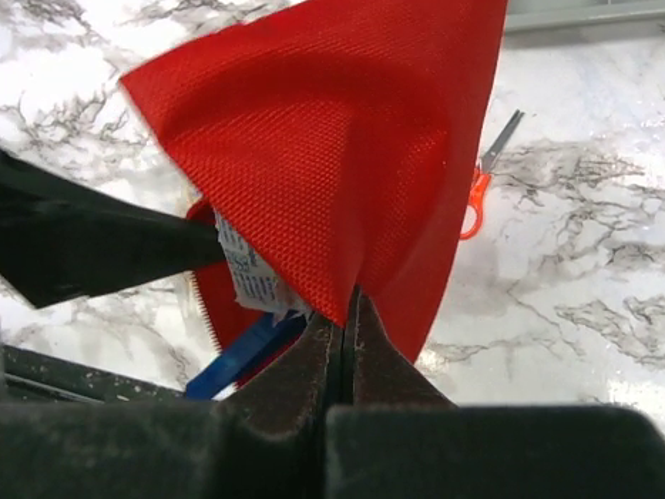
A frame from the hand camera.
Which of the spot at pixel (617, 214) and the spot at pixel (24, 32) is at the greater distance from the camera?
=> the spot at pixel (24, 32)
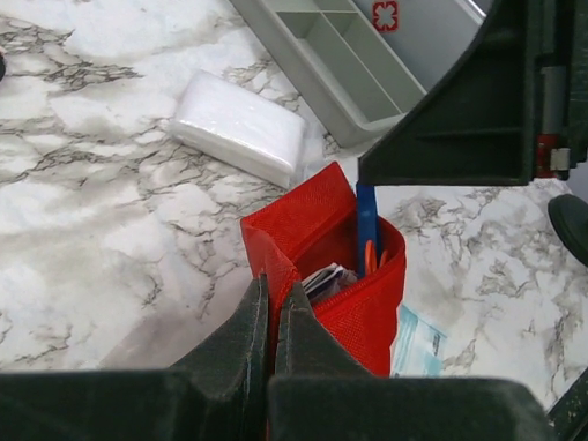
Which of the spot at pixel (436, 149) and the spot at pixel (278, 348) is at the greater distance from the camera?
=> the spot at pixel (436, 149)
